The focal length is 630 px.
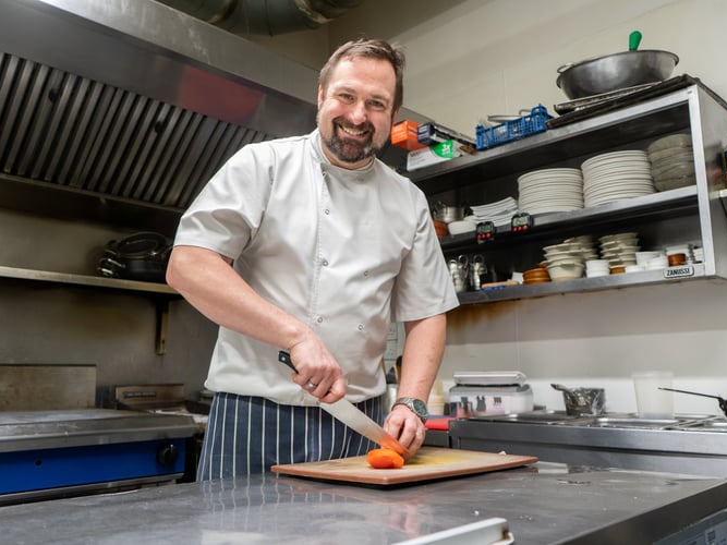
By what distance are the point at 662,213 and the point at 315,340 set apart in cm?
172

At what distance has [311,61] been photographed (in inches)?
164

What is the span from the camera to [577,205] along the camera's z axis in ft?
7.94

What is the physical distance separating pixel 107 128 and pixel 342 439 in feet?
6.17

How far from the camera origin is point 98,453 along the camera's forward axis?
2.10m

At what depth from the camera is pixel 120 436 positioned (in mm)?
2124

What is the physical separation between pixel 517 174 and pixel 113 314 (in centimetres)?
199

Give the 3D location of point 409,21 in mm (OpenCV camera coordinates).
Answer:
(270, -1485, 3742)

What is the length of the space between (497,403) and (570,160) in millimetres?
1081

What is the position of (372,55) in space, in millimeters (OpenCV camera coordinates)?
(20, -505, 1470)

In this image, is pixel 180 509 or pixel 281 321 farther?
pixel 281 321

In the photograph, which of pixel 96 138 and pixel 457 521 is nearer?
pixel 457 521

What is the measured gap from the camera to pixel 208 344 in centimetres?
332

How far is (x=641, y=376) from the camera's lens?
7.26ft

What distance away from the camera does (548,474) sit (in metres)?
1.15

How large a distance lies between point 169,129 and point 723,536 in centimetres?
245

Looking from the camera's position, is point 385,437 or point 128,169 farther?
point 128,169

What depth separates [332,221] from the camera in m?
1.44

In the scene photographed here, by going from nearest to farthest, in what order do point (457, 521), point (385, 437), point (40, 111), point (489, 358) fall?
1. point (457, 521)
2. point (385, 437)
3. point (40, 111)
4. point (489, 358)

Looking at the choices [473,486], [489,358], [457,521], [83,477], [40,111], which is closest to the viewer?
[457,521]

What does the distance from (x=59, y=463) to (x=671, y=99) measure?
232 centimetres

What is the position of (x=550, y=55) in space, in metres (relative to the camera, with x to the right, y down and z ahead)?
(0.87, -1.01, 2.94)

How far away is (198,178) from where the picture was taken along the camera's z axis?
3007 mm
